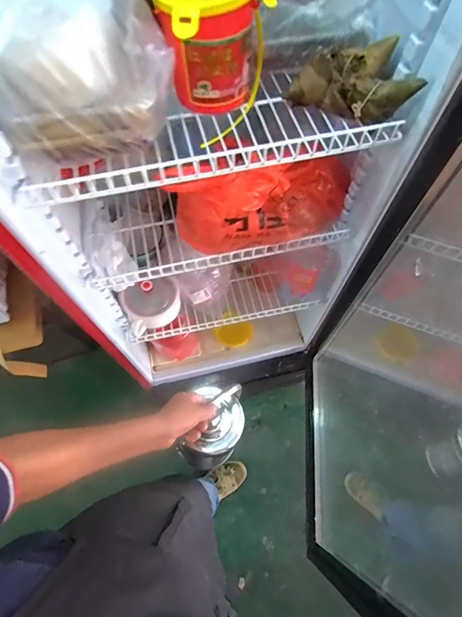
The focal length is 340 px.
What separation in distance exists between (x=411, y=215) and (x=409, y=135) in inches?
4.28

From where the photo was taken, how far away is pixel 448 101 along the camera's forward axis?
39.4 centimetres

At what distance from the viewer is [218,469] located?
4.480 ft

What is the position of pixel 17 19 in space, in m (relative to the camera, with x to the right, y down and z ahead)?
(-0.184, -0.248, 0.295)

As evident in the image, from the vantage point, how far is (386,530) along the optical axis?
1.31 meters

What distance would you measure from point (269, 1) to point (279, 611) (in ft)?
5.36

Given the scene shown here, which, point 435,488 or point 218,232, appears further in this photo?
point 435,488

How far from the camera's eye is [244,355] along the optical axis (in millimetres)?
1226

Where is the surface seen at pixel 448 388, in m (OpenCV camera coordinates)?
(0.684, 0.251, 1.077)

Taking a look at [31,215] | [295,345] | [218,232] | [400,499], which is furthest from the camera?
[400,499]

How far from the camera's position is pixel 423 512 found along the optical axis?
1292mm

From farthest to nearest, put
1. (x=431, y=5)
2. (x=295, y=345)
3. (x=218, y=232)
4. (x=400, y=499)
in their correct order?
(x=400, y=499) → (x=295, y=345) → (x=218, y=232) → (x=431, y=5)

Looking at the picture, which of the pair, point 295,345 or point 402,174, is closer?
point 402,174

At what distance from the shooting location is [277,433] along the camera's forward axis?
1480 mm

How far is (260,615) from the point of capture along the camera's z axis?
1210 mm

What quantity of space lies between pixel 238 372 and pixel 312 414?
11.45 inches

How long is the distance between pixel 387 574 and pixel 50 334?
1.62 m

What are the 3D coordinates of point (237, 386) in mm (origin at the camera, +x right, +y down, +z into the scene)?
(14, 160, 709)

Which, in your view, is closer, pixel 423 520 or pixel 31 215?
pixel 31 215

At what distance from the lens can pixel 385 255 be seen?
1.979 feet

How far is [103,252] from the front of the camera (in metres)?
0.75

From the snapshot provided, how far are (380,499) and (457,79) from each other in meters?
1.45

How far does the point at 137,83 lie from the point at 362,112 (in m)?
0.29
